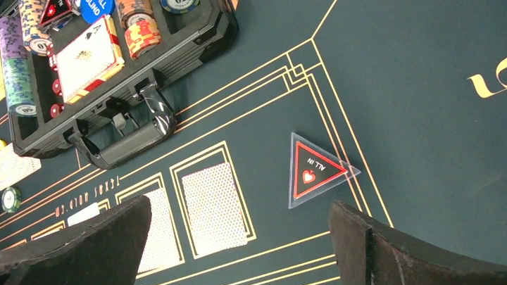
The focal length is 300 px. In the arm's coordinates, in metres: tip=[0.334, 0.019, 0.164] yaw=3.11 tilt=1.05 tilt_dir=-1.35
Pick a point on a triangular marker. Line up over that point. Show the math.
Triangular marker: pixel (320, 172)
Spot straight below the gripper: (309, 203)
Gap right in the image ≈ 0.013 m
Gap up in the image ≈ 0.028 m
Image right, in the arm's axes = (cos(yaw), sin(yaw)) = (cos(3.11), sin(3.11)) = (-1.000, 0.032)
Image up, in the arm's axes = (-sin(yaw), cos(yaw)) = (-0.032, -1.000)
Move = gap right * image right + gap up * image up = 0.013 * (-1.000, 0.032) + 0.028 * (-0.032, -1.000) = (-0.014, -0.028) m
Goal = tip + move = (0.334, 0.019) + (-0.014, -0.028) = (0.320, -0.009) m
Length of the move = sqrt((-0.014)^2 + (-0.028)^2) = 0.031 m
Lined up to begin with (within 0.02 m)? 0.031 >= 0.02, so no
